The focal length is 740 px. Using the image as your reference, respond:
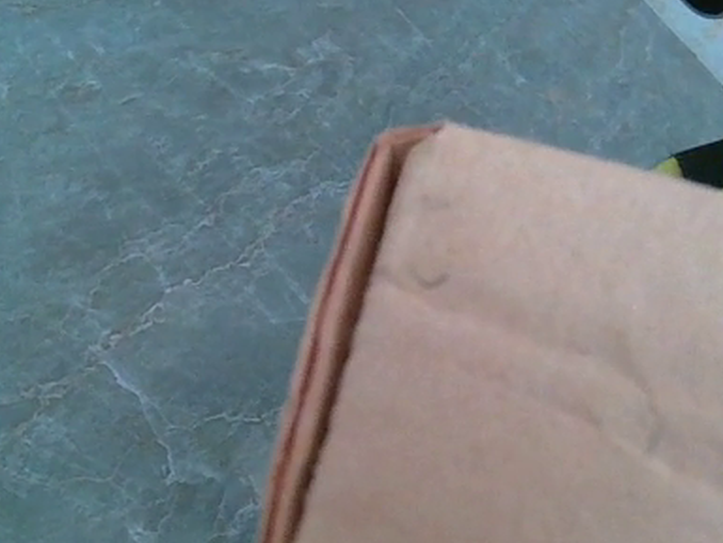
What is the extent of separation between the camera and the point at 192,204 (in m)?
0.253

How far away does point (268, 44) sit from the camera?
32.6 centimetres

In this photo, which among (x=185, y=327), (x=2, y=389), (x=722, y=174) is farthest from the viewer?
(x=185, y=327)

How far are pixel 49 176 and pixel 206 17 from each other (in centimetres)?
11.8

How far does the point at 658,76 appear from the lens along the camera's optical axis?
1.641 feet

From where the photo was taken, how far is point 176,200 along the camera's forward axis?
0.821 feet

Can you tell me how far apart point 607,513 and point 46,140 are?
9.25 inches

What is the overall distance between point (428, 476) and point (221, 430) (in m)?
0.170

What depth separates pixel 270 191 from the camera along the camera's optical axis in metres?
0.273

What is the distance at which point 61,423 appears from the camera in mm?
188

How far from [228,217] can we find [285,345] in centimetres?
5.2

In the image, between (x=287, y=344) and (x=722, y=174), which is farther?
(x=287, y=344)

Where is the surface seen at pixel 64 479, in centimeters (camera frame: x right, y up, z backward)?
(-7.4, -5.2, -18.0)

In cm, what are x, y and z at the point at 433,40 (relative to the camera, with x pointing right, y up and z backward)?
(3.7, 11.9, -39.3)

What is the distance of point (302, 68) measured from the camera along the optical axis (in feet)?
1.070

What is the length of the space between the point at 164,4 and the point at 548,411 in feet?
0.988

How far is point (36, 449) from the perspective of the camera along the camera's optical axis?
181 mm

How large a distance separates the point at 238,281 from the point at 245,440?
56 millimetres

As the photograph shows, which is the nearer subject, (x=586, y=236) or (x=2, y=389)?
(x=586, y=236)

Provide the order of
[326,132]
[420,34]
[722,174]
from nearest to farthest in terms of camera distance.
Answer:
[722,174]
[326,132]
[420,34]

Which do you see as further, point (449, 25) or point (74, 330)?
point (449, 25)

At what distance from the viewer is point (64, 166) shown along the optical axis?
0.238m

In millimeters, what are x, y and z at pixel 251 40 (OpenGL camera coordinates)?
(-47, 98, -322)
